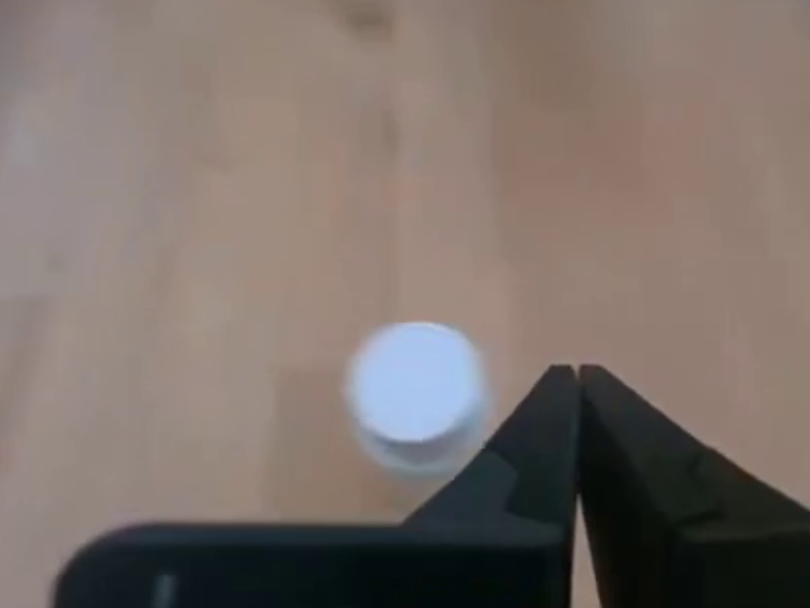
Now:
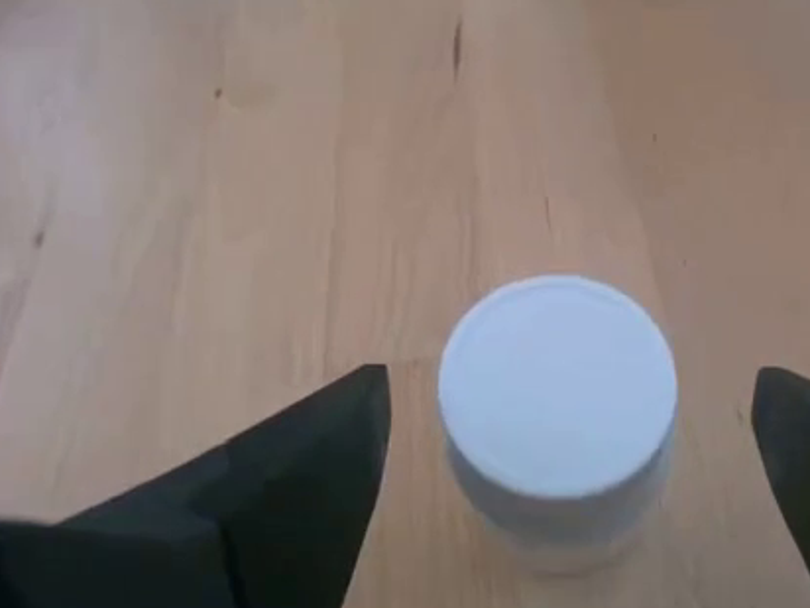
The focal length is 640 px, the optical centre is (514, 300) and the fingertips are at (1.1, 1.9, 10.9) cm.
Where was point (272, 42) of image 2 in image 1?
[242, 117]
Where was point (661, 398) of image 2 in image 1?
[463, 393]
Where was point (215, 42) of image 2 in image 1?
[195, 114]
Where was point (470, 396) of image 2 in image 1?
[373, 389]
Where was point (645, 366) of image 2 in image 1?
[455, 378]
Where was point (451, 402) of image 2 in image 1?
[358, 390]
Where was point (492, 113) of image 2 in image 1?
[411, 184]
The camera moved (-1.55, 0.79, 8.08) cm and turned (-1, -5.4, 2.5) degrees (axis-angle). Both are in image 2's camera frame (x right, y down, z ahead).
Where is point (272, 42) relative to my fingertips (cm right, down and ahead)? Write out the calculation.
Same point in image 1: (242, 117)
Lens distortion: small
Corrected for the turn = (242, 117) rotated by (1, 5.4, -2.5) degrees = (302, 122)
Shift in y = 122 - 42 = 80 px
Pixels from centre = 122 - 300 = -178 px
Depth = (focal length * move down - pixels from centre * move ahead) / shift = (640 * 0.79 - (-178) * 8.08) / 80 = (505.6 - (-1438.24)) / 80 = 1943.84 / 80 = 24.3 cm
Right of the camera = (x - centre x) * depth / focal length = (272 - 514) * 24.3 / 640 = -9.2 cm
Down from the camera = (y - centre y) * depth / focal length = (42 - 300) * 24.3 / 640 = -9.8 cm
Offset = (right, down, depth) - fingertips = (-9.2, -9.8, 24.3) - (1.1, 1.9, 10.9) = (-10.3, -11.7, 13.4) cm
Between the fingers? no
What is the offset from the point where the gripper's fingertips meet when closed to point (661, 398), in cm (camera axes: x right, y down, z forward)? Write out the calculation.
Same point in image 1: (463, 393)
Lens distortion: small
Corrected for the turn = (463, 393) rotated by (1, 5.4, -2.5) degrees = (527, 382)
Shift in x = 527 - 661 = -134 px
Pixels from centre = 527 - 514 = 13 px
Depth = (focal length * move right - pixels from centre * move ahead) / shift = (640 * (-1.55) - 13 * 8.08) / (-134) = (-992 - 105.04) / (-134) = -1097.04 / (-134) = 8.2 cm
Right of the camera = (x - centre x) * depth / focal length = (661 - 514) * 8.2 / 640 = 1.9 cm
Down from the camera = (y - centre y) * depth / focal length = (398 - 300) * 8.2 / 640 = 1.3 cm
Offset = (right, down, depth) - fingertips = (1.9, 1.3, 8.2) - (1.1, 1.9, 10.9) = (0.8, -0.6, -2.7) cm
Between the fingers? maybe
